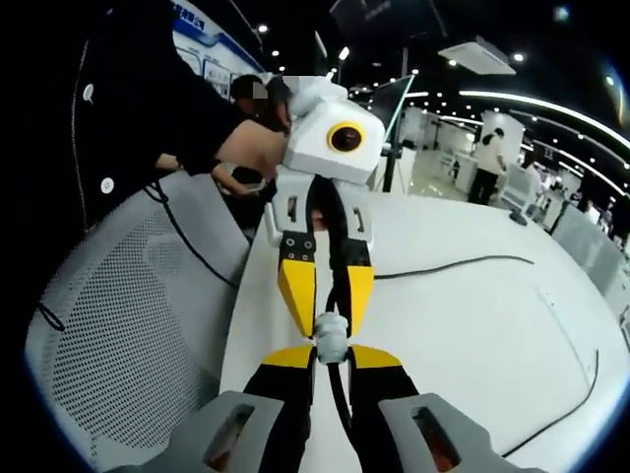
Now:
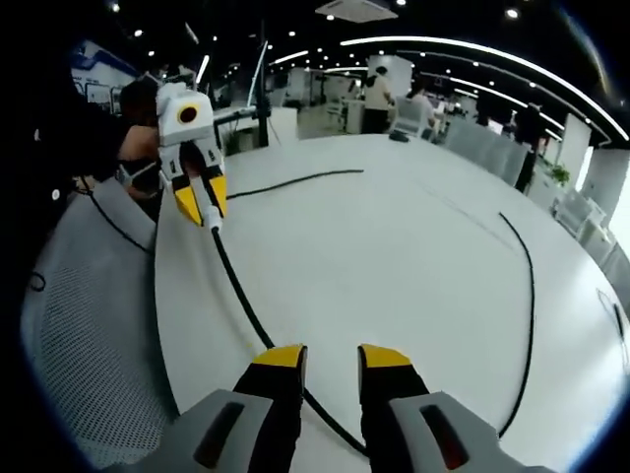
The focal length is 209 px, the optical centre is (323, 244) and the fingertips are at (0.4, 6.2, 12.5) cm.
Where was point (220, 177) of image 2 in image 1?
[365, 268]
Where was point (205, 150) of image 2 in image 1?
[349, 204]
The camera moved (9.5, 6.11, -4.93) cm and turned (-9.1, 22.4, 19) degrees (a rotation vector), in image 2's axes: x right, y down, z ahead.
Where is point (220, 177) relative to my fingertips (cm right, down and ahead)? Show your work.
Match in image 1: (365, 268)
Lens distortion: too large to triangulate
Estimated depth ≈ 21.9 cm
Right of the camera ≈ -12.3 cm
Down from the camera ≈ -7.9 cm
Offset = (right, down, depth) - fingertips = (-12.3, -7.9, 21.9) - (0.4, 6.2, 12.5) = (-12.7, -14.1, 9.4) cm
Would the fingertips close on that exact spot? no
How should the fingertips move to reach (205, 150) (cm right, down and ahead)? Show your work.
Match in image 1: (349, 204)
Lens distortion: too large to triangulate
Estimated depth ≈ 21.9 cm
Right of the camera ≈ -15.3 cm
Down from the camera ≈ -12.2 cm
Offset = (right, down, depth) - fingertips = (-15.3, -12.2, 21.9) - (0.4, 6.2, 12.5) = (-15.7, -18.4, 9.4) cm
Would the fingertips close on that exact spot? no
